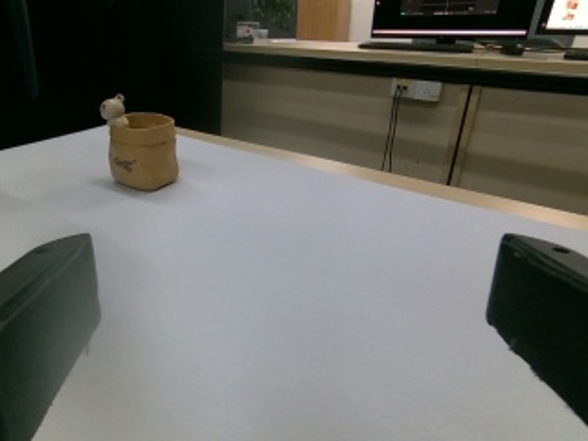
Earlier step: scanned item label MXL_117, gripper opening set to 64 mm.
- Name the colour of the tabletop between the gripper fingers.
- White
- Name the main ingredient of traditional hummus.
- Chickpeas
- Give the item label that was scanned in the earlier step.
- MXL_117
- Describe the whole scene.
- Two dark gripper fingers reach over a pale table, with a small tan pot-like container decorated with a little animal figure standing towards the left. Behind the table is a long desk with monitors and a keyboard, and cables hang from an outlet below it.
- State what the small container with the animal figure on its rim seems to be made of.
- Possibly fabric, paper or resin; it's hard to tell
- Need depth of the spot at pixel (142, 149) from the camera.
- Roughly 43.8 cm from the viewpoint.
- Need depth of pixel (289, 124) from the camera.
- I'd say 178.9 cm.
